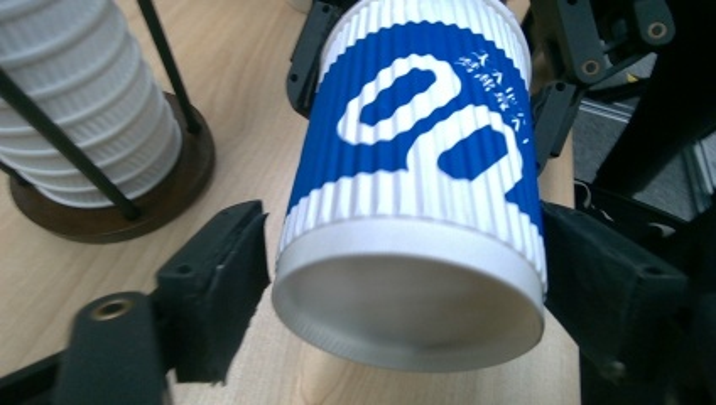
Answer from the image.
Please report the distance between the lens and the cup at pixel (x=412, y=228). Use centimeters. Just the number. 5.7
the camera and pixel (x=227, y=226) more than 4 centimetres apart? yes
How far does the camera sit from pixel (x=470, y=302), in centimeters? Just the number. 6.5
